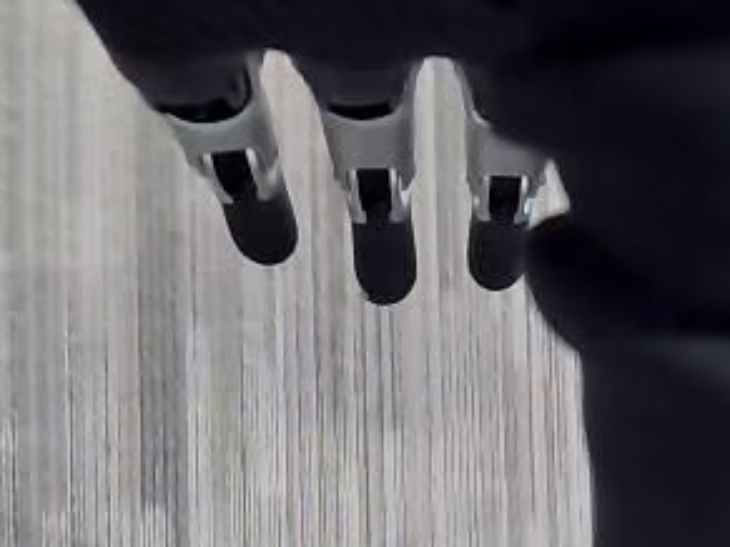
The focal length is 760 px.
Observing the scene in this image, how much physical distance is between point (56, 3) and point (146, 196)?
14.2 centimetres

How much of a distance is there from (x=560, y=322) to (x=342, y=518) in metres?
0.579

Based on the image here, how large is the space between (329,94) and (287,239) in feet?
0.172

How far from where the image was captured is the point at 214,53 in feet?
0.326

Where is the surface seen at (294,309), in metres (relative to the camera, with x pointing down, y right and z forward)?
(0.031, -0.056, 0.630)

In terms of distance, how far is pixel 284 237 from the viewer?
0.583 feet

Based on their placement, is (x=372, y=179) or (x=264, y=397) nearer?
(x=372, y=179)

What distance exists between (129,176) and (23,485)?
0.229 metres

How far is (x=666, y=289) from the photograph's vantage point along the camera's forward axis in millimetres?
67

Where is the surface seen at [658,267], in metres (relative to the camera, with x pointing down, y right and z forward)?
(-0.001, 0.027, 0.067)

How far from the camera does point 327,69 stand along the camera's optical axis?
0.114 m

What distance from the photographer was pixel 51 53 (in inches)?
23.12

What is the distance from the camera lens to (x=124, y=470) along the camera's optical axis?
1.846ft

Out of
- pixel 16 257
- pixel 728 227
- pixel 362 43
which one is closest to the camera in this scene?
pixel 728 227

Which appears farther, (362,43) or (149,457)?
(149,457)

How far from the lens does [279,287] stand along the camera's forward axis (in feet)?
2.060

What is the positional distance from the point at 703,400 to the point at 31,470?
555 mm

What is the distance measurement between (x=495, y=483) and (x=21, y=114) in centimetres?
47.7

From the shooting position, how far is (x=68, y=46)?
0.593 meters

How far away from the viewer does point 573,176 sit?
72 millimetres

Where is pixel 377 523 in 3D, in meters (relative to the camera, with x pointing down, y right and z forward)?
(0.214, 0.010, 0.632)

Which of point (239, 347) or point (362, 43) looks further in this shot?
point (239, 347)

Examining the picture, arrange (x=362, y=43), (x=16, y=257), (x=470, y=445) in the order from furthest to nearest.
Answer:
(x=470, y=445) > (x=16, y=257) > (x=362, y=43)
